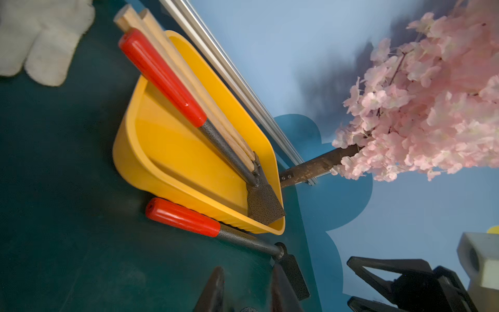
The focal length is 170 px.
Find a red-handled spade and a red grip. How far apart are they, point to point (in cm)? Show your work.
Red-handled spade: at (266, 210), depth ≈ 37.5 cm
Red grip: at (136, 46), depth ≈ 15.7 cm
Difference in the image plane ≈ 23.4 cm
Depth difference = 37.5 - 15.7 = 21.8 cm
Straight-line distance = √(difference in the image plane² + depth difference²) = √(23.4² + 21.8²) = 32.0 cm
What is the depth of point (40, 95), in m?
0.163
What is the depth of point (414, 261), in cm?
20.4
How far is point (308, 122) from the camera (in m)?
0.587
